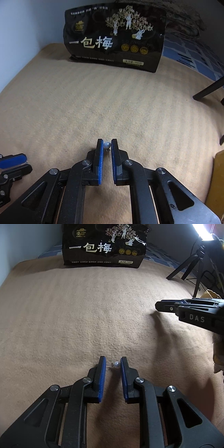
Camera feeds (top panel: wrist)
Input: distance the black snack bag @ (114,37) and the spot at pixel (177,86)
A) 17.1 cm
B) 27.9 cm
Output: A
Input: In this picture, how far from the camera is the black snack bag @ (114,37)?
A) 18.7 cm
B) 11.6 cm
C) 30.0 cm
D) 7.2 cm
Output: A
Input: How much distance lies between the spot at pixel (150,174) and the spot at pixel (154,120), point to point?
A) 9.8 cm
B) 4.6 cm
C) 2.1 cm
Output: A
Input: Checking: how far is the spot at pixel (153,93) from my camera right now?
A) 36.2 cm
B) 70.2 cm
C) 9.6 cm
D) 18.6 cm
Output: D
Input: distance from the spot at pixel (113,200) to the spot at pixel (116,25)?
A) 274.8 cm
B) 62.2 cm
C) 29.6 cm
D) 130.7 cm
Output: C
Input: depth of the spot at pixel (116,25)
A) 4.1 cm
B) 16.5 cm
C) 8.2 cm
D) 2.0 cm
Output: B
Input: Is the spot at pixel (154,120) farther from the camera than the spot at pixel (121,93)?
A) Yes
B) No
Output: B
